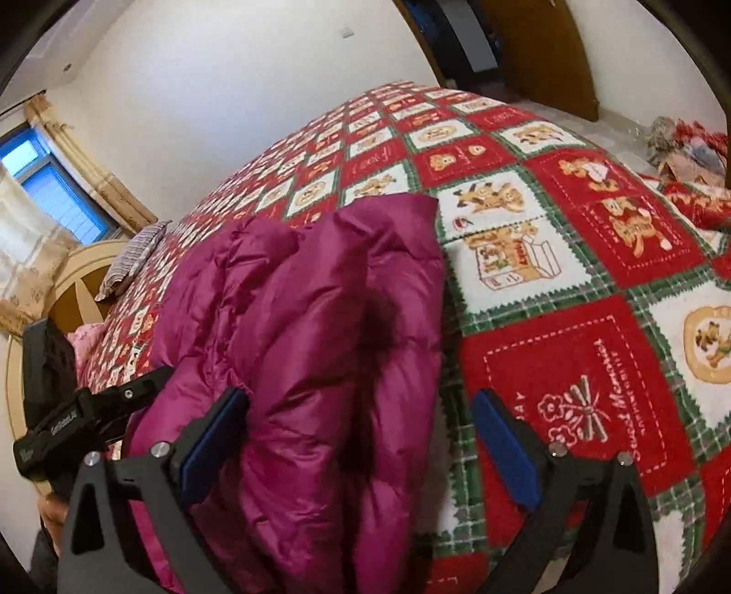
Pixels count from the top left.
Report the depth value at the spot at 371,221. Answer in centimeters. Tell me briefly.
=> Along the camera's viewing axis, the spot at 371,221 is 13.8 centimeters out.
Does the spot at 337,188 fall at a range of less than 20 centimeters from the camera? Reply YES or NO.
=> NO
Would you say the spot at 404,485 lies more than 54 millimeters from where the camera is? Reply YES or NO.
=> YES
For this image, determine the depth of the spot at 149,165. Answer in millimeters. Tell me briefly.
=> The camera is separated from the spot at 149,165 by 1511 millimeters.
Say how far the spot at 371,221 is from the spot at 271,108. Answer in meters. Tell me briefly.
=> Taking depth into account, the spot at 371,221 and the spot at 271,108 are 1.968 meters apart.
